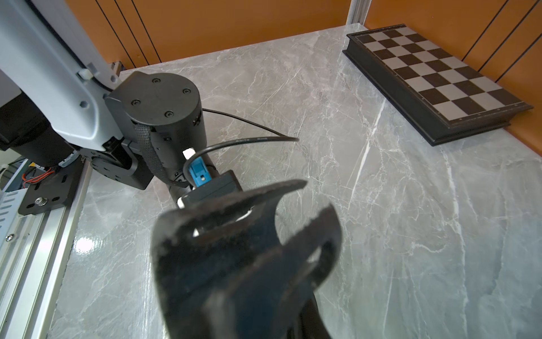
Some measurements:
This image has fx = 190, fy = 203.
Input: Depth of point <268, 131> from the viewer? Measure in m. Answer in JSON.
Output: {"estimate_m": 0.354}
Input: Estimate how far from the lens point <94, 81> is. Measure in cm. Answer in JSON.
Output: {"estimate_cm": 15.3}
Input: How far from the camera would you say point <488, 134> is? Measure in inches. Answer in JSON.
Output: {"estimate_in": 12.9}
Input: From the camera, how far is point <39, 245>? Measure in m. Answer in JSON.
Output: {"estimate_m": 0.261}
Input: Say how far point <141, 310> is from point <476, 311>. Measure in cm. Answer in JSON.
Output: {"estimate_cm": 36.3}
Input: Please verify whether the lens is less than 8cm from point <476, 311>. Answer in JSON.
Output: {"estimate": false}
